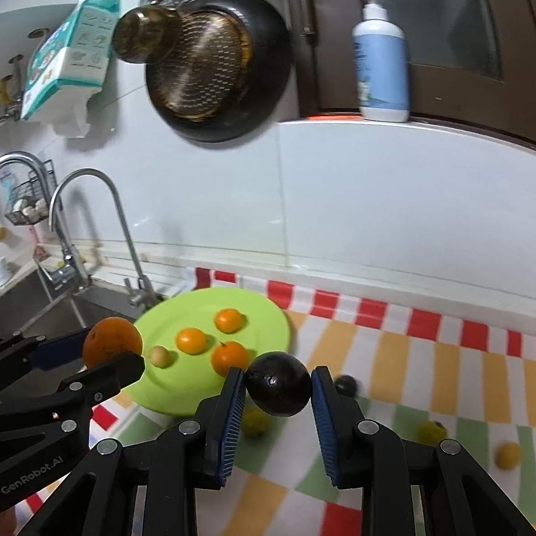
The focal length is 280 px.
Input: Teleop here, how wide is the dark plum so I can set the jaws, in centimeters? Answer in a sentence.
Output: The breadth of the dark plum is about 2.7 cm.
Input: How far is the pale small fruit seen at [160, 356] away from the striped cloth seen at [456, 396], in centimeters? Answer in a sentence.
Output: distance from the pale small fruit to the striped cloth is roughly 33.6 cm
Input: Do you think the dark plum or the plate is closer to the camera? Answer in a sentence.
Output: Of the dark plum and the plate, the shallower in depth is the dark plum.
